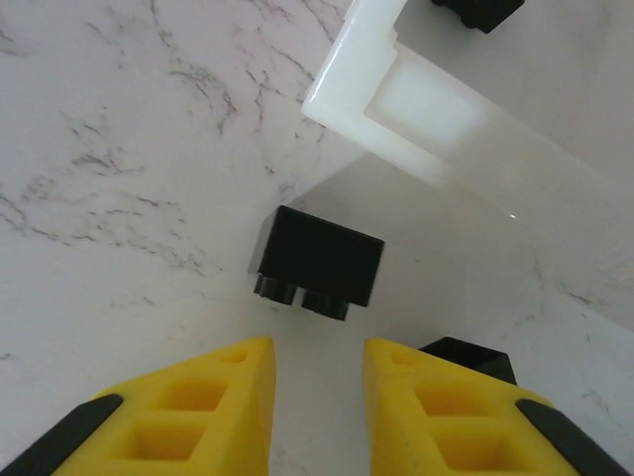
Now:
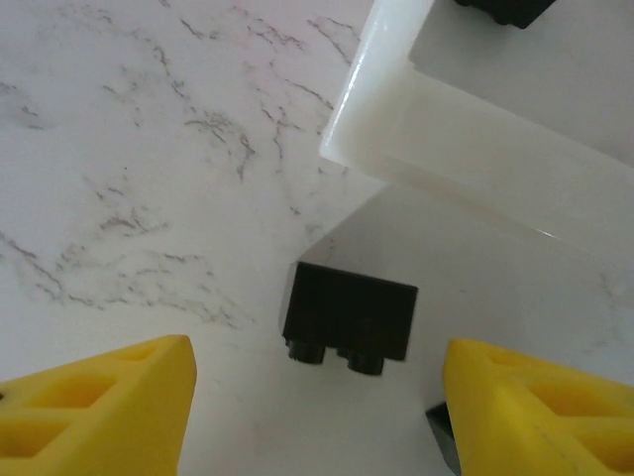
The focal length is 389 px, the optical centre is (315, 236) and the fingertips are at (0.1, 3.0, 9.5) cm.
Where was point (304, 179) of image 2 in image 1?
[281, 142]
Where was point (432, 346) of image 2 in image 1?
[388, 302]
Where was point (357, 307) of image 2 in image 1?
[326, 256]
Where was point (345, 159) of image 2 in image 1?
[326, 117]
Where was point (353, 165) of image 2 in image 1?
[333, 124]
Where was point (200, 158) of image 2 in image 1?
[182, 108]
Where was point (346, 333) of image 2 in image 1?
[317, 276]
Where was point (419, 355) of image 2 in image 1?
[376, 308]
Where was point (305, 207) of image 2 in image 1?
[280, 168]
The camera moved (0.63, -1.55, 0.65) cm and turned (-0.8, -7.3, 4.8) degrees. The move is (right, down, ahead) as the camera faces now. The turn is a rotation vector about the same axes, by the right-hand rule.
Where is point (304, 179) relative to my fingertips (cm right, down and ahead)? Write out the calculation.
In image 1: (281, 142)
Lens distortion: small
Corrected for the turn = (281, 142) rotated by (0.8, 7.3, -4.8) degrees = (323, 138)
Disparity in y = 138 − 179 = -41 px
Pixels from centre = 138 − 236 = -98 px
Depth = (focal length × move down − pixels from centre × move ahead) ÷ disparity = (389 × (-1.55) − (-98) × 0.65) ÷ (-41) = (-602.95 − (-63.7)) ÷ (-41) = -539.25 ÷ (-41) = 13.2 cm
Right of the camera = (x − centre x) × depth ÷ focal length = (304 − 315) × 13.2 ÷ 389 = -0.4 cm
Down from the camera = (y − centre y) × depth ÷ focal length = (179 − 236) × 13.2 ÷ 389 = -1.9 cm
Offset = (right, down, depth) − fingertips = (-0.4, -1.9, 13.2) − (0.1, 3.0, 9.5) = (-0.5, -4.9, 3.7) cm
Would the fingertips close on that exact spot? no
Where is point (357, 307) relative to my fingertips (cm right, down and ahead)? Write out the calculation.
In image 1: (326, 256)
Lens distortion: small
Corrected for the turn = (326, 256) rotated by (0.8, 7.3, -4.8) degrees = (377, 248)
Disparity in y = 248 − 307 = -59 px
Pixels from centre = 248 − 236 = 12 px
Depth = (focal length × move down − pixels from centre × move ahead) ÷ disparity = (389 × (-1.55) − 12 × 0.65) ÷ (-59) = (-602.95 − 7.8) ÷ (-59) = -610.75 ÷ (-59) = 10.4 cm
Right of the camera = (x − centre x) × depth ÷ focal length = (357 − 315) × 10.4 ÷ 389 = 1.1 cm
Down from the camera = (y − centre y) × depth ÷ focal length = (307 − 236) × 10.4 ÷ 389 = 1.9 cm
Offset = (right, down, depth) − fingertips = (1.1, 1.9, 10.4) − (0.1, 3.0, 9.5) = (1.0, -1.1, 0.9) cm
Would the fingertips close on that exact spot? maybe
